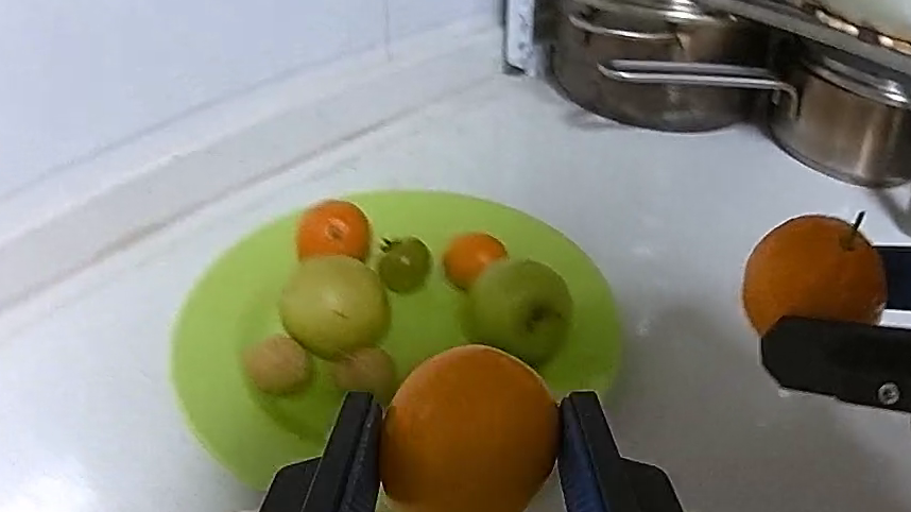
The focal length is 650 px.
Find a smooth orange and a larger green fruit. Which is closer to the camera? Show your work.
Smooth orange: at (474, 421), depth ≈ 10.5 cm
Larger green fruit: at (331, 306), depth ≈ 29.1 cm
Comparison: 10.5 < 29.1
Answer: smooth orange
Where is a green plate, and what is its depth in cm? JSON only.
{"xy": [250, 430], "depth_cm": 26.5}
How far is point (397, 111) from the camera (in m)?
0.535
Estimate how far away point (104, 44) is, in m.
0.344
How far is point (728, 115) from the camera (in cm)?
52.5
